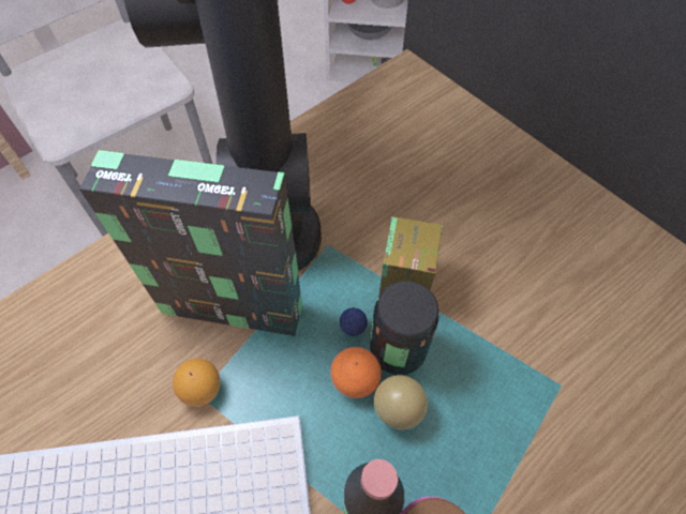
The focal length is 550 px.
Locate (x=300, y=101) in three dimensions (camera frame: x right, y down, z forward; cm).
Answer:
(-16.1, -59.0, 208.5)

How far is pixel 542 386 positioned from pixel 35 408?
2.246 ft

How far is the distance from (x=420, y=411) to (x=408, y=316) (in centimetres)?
12.3

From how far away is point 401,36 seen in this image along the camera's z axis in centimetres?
204.8

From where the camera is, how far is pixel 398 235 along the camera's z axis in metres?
0.734

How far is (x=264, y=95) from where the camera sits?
589mm

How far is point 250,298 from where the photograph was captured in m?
0.699

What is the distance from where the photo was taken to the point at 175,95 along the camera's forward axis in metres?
1.457

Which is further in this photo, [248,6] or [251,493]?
[251,493]

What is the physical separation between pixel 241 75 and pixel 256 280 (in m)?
0.232

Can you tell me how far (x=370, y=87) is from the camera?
1042 millimetres

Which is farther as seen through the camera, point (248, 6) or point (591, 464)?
point (591, 464)

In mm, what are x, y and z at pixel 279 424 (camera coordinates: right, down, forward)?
(-82, 216, 708)

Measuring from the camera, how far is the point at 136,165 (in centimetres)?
55.9

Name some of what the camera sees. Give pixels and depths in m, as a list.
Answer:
- box (411,253): 0.719 m
- ball (353,321): 0.756 m
- bottle (374,489): 0.468 m

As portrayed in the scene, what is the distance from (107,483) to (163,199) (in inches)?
14.94

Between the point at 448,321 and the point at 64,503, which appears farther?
the point at 448,321

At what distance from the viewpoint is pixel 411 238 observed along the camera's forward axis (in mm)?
731
